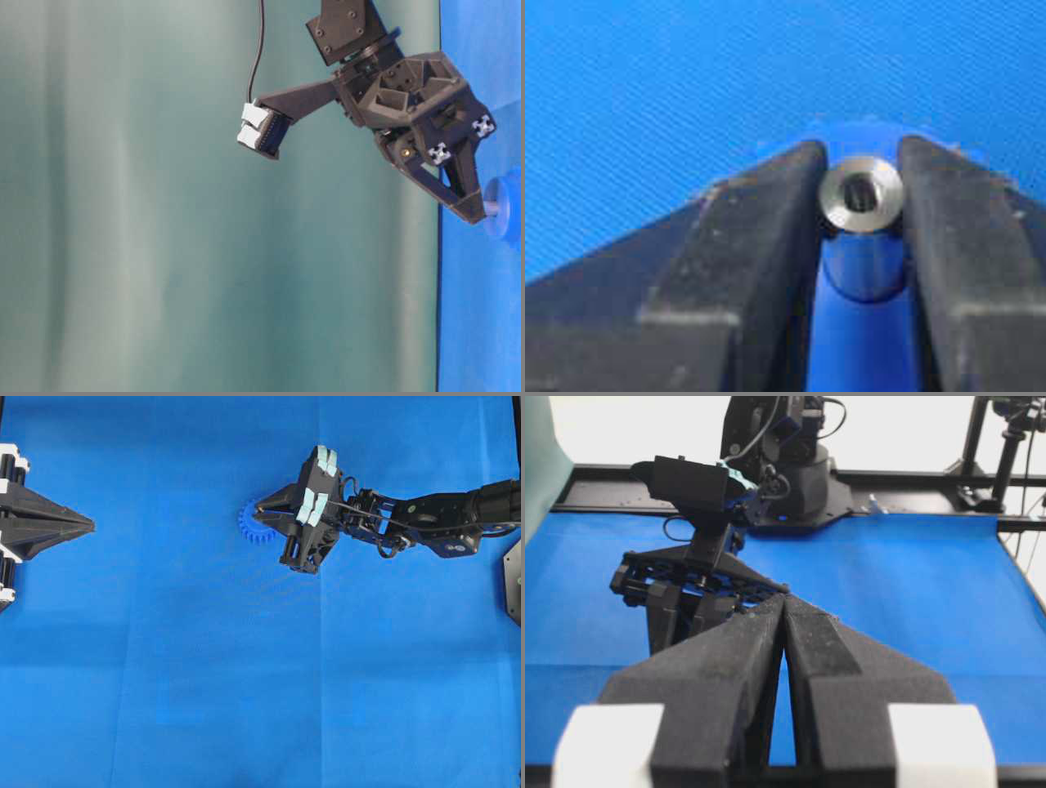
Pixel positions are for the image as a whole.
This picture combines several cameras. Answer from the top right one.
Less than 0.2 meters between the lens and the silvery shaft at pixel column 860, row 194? Yes.
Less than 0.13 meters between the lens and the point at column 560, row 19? No.
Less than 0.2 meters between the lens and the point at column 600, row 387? Yes.
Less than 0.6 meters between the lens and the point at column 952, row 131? Yes.
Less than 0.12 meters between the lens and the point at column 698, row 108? No.
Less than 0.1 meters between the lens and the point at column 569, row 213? No.
